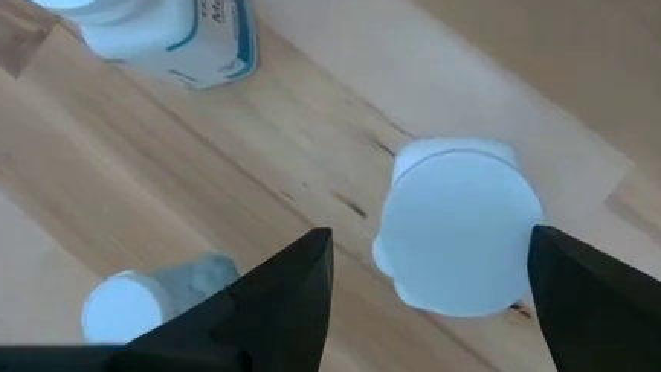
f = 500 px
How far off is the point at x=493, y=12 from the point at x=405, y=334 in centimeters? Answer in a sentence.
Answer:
Measured in 3D, the distance from the point at x=405, y=334 to the point at x=493, y=12 is 13.5 centimetres.
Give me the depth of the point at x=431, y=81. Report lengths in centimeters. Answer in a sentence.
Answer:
The camera is separated from the point at x=431, y=81 by 19.7 centimetres.
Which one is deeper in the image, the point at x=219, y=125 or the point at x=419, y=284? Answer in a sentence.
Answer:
For the point at x=419, y=284 versus the point at x=219, y=125, the deeper object is the point at x=219, y=125.
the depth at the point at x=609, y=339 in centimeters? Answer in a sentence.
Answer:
The point at x=609, y=339 lies at roughly 7.1 centimetres from the camera.
